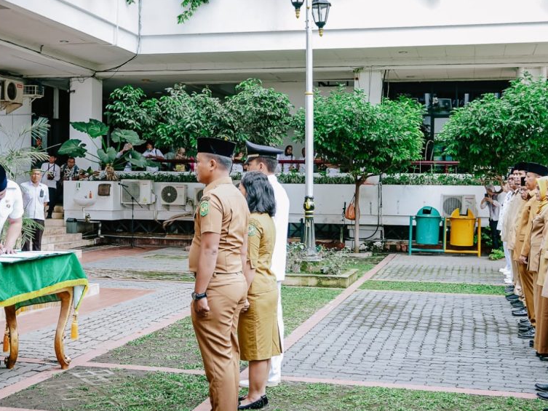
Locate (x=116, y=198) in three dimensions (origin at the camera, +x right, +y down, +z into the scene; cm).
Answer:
(-443, -18, 2043)

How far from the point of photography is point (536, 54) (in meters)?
20.2

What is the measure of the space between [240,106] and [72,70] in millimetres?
6632

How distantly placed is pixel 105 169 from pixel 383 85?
880cm

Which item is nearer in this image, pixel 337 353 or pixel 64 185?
pixel 337 353

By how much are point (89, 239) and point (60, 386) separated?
13783mm

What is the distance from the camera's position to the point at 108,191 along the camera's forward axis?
66.0ft

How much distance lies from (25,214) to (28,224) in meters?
1.76

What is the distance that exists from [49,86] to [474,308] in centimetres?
1833

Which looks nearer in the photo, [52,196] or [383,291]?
[383,291]

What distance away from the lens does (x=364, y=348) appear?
8.02m

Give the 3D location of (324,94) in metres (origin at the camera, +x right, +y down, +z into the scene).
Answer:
(1.72, -3.74, 24.86)

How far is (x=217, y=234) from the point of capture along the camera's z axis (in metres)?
4.78

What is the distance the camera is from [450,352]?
7918 millimetres

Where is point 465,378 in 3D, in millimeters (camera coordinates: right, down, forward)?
(1764, 1598, 6800)

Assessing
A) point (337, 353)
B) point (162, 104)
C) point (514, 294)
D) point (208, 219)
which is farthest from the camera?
point (162, 104)

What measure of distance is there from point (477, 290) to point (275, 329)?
25.8 ft

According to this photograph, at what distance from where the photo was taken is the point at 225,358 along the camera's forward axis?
4.89 m

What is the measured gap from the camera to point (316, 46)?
19.5 meters

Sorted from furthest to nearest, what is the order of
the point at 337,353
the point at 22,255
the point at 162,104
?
the point at 162,104 → the point at 337,353 → the point at 22,255

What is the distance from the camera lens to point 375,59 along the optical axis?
20883 mm

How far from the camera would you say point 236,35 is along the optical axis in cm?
1989

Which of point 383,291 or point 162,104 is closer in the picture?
point 383,291
